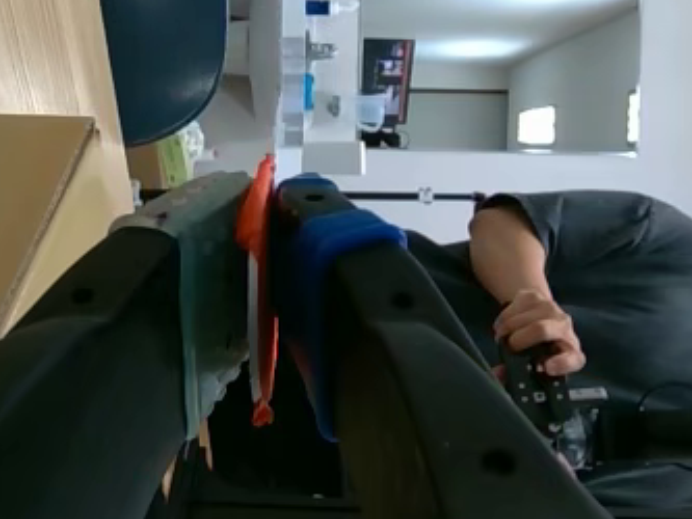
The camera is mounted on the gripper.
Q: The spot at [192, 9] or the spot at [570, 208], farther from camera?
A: The spot at [570, 208]
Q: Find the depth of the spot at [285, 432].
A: 0.987 m
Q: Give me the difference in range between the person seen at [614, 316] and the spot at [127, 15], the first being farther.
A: 0.494 m
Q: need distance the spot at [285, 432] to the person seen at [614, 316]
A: 0.444 m
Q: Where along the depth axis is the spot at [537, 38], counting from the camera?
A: 2.812 m
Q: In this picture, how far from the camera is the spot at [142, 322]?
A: 0.092 m
